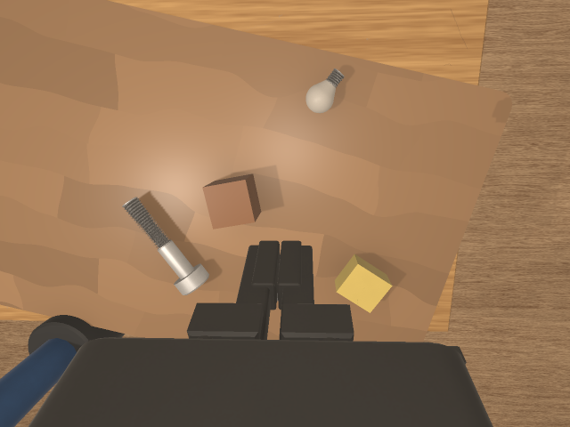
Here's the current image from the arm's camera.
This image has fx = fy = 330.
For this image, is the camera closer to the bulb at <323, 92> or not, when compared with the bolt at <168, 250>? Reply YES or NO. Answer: YES
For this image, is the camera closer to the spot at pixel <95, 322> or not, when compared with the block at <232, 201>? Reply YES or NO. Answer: NO
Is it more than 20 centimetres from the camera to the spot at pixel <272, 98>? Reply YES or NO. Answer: YES
